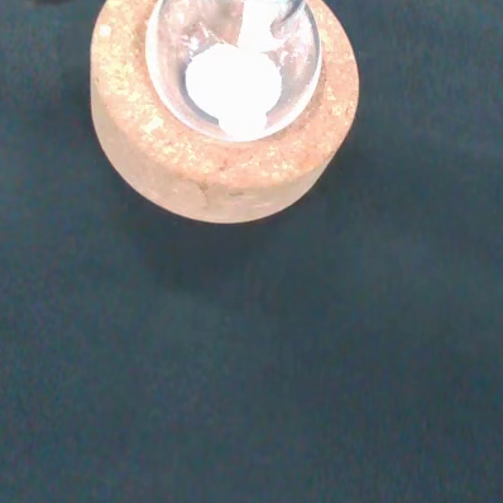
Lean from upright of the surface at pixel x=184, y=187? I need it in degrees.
1 deg.
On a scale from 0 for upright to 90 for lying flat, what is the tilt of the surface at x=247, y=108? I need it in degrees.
54 deg.
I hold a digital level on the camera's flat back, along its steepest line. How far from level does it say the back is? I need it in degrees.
23 deg.
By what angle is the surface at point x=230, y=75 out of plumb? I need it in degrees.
37 deg.
